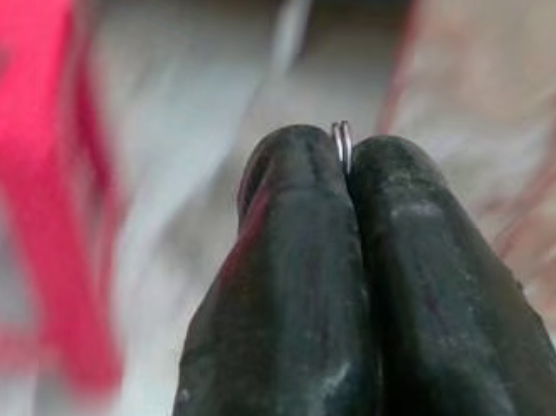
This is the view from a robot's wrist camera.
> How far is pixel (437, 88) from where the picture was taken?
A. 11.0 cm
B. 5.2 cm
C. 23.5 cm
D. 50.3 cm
D.
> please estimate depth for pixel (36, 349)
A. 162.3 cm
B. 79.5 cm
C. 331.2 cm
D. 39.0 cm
B.
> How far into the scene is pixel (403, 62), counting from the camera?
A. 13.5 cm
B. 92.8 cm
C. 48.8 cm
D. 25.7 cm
C.
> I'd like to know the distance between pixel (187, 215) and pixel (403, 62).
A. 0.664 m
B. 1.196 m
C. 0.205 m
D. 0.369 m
A.
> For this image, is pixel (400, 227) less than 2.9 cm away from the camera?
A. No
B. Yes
A.
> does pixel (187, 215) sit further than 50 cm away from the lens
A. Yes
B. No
A.
